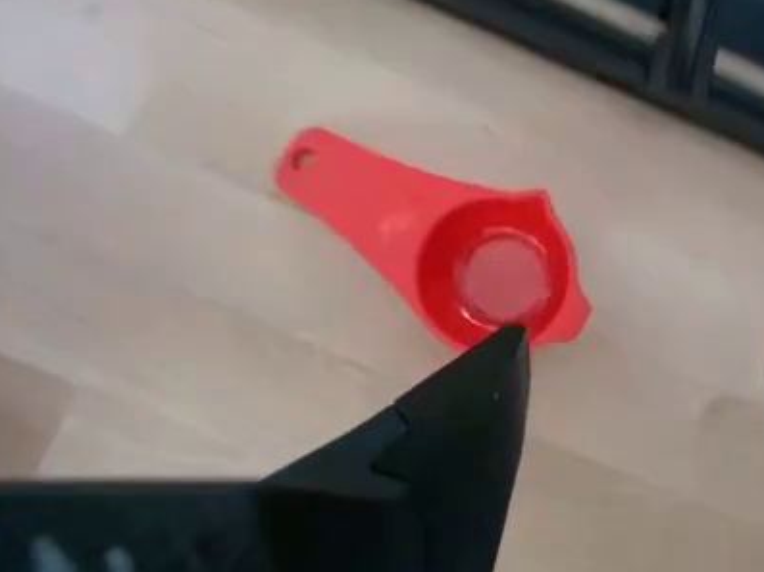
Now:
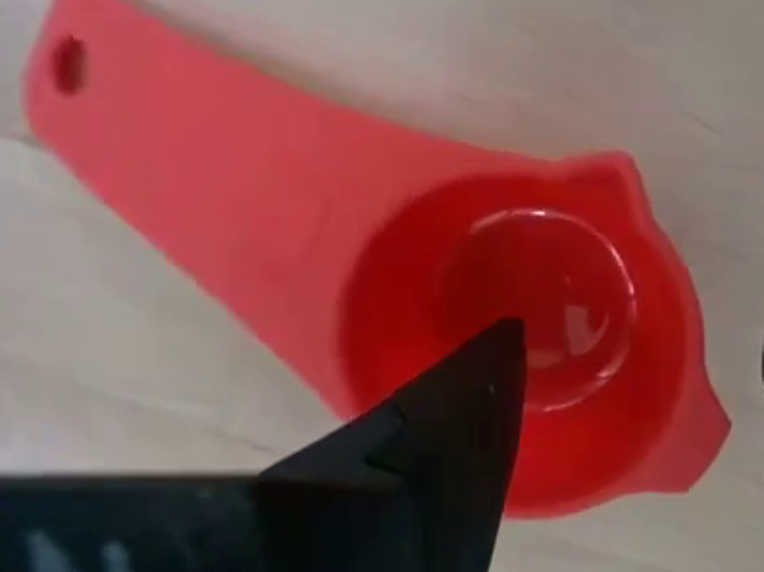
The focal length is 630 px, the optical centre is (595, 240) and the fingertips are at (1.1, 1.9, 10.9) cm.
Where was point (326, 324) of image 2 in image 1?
[411, 266]
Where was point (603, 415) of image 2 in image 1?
[532, 314]
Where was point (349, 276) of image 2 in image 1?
[424, 245]
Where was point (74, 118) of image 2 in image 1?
[303, 181]
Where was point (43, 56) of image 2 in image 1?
[288, 155]
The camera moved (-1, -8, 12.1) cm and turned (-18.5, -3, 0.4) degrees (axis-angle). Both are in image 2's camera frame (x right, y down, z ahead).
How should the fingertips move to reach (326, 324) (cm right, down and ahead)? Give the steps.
Same point in image 1: (411, 266)
Lens distortion: small
With the camera's turn undone = (411, 266) rotated by (18.5, 3, -0.4) degrees = (440, 60)
Disparity in y = 60 - 324 = -264 px
Pixels from centre = 60 - 240 = -180 px
Depth = (focal length × move down - pixels from centre × move ahead) / disparity = (630 × (-8) - (-180) × 12.1) / (-264) = (-5040 - (-2178)) / (-264) = -2862 / (-264) = 10.8 cm
Right of the camera = (x - centre x) × depth / focal length = (326 - 595) × 10.8 / 630 = -4.6 cm
Down from the camera = (y - centre y) × depth / focal length = (324 - 240) × 10.8 / 630 = 1.4 cm
From the fingertips = (right, down, depth) - fingertips = (-4.6, 1.4, 10.8) - (1.1, 1.9, 10.9) = (-5.7, -0.5, -0.1) cm
Between the fingers? no
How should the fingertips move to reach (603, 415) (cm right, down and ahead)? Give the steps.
Same point in image 1: (532, 314)
Lens distortion: small
With the camera's turn undone = (532, 314) rotated by (18.5, 3, -0.4) degrees = (565, 109)
Disparity in y = 109 - 415 = -306 px
Pixels from centre = 109 - 240 = -131 px
Depth = (focal length × move down - pixels from centre × move ahead) / disparity = (630 × (-8) - (-131) × 12.1) / (-306) = (-5040 - (-1585.1)) / (-306) = -3454.9 / (-306) = 11.3 cm
Right of the camera = (x - centre x) × depth / focal length = (603 - 595) × 11.3 / 630 = 0.1 cm
Down from the camera = (y - centre y) × depth / focal length = (415 - 240) × 11.3 / 630 = 3.1 cm
From the fingertips = (right, down, depth) - fingertips = (0.1, 3.1, 11.3) - (1.1, 1.9, 10.9) = (-1.0, 1.2, 0.4) cm
Between the fingers? maybe
